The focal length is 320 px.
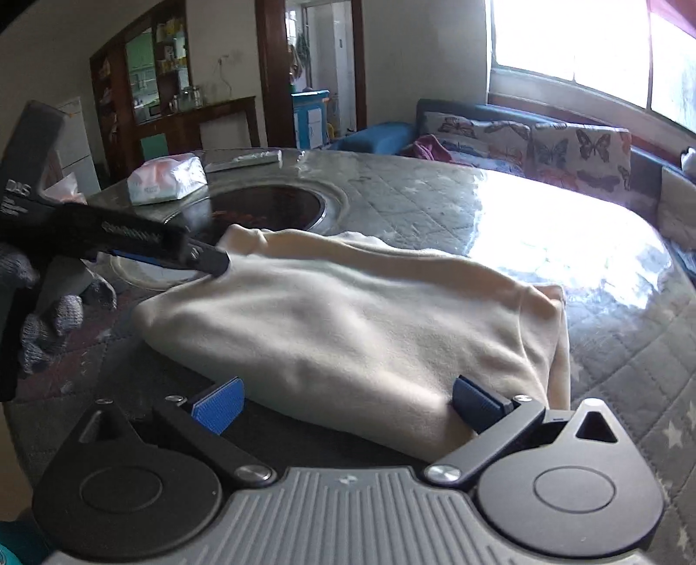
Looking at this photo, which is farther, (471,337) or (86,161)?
(86,161)

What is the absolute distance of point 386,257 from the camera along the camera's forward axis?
232 mm

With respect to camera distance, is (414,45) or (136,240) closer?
(136,240)

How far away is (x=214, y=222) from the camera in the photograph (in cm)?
37.7

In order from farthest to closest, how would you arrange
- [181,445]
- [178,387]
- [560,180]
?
[560,180]
[178,387]
[181,445]

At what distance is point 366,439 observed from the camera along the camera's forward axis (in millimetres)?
148

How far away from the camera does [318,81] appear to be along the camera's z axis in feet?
11.484

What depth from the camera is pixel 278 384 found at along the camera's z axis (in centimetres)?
15.3

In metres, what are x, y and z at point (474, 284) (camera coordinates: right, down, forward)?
(0.084, -0.012, 0.203)

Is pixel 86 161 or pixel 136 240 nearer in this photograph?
pixel 136 240

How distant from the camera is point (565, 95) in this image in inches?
61.76

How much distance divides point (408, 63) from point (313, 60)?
2.477m

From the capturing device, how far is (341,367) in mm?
151

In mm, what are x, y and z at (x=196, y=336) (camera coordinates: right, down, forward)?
(-89, 20, 176)

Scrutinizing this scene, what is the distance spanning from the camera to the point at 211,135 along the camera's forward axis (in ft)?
7.728

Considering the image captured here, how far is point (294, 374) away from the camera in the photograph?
153 mm

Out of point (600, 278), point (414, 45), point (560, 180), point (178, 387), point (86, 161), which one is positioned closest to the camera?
point (178, 387)

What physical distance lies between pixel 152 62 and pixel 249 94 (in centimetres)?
274.0

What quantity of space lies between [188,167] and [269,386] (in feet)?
1.492

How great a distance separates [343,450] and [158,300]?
0.510 feet

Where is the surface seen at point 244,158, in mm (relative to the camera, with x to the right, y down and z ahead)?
(-203, -284, 572)

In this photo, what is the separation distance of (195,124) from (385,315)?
2180 mm

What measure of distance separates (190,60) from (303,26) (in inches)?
65.87
